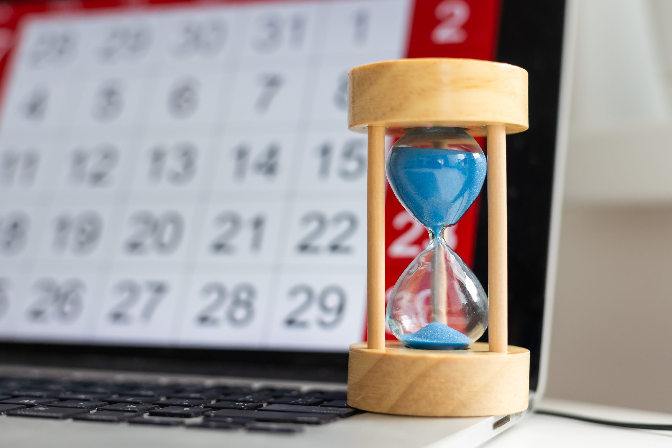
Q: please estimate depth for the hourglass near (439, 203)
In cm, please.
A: around 27.0 cm
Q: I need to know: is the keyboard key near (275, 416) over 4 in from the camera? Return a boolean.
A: true
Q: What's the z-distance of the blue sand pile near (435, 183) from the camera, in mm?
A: around 267 mm
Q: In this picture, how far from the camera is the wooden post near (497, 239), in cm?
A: around 26.8 cm
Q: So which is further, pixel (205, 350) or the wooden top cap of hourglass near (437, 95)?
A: pixel (205, 350)
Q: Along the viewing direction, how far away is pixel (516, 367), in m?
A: around 0.268 m
